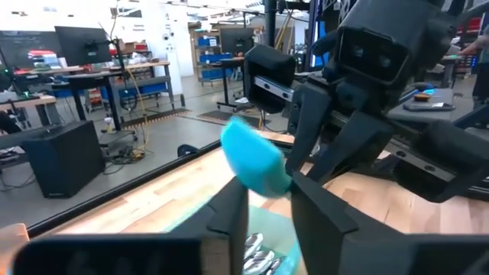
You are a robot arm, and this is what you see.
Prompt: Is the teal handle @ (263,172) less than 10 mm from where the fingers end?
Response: No

